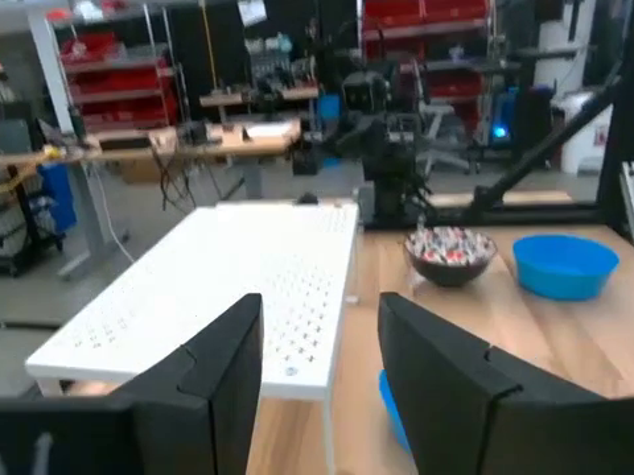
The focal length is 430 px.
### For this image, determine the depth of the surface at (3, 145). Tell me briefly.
Its depth is about 7.4 feet.

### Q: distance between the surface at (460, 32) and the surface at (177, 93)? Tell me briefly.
About 8.2 feet, straight-line.

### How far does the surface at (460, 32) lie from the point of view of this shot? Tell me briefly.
The camera is 11.8 feet from the surface at (460, 32).

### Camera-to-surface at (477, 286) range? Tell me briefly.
2.0 feet from the camera.

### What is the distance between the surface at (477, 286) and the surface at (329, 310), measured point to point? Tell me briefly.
Estimated: 1.1 feet.

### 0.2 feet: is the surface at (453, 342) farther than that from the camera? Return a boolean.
True

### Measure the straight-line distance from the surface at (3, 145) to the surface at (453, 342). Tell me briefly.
Approximately 9.4 feet.

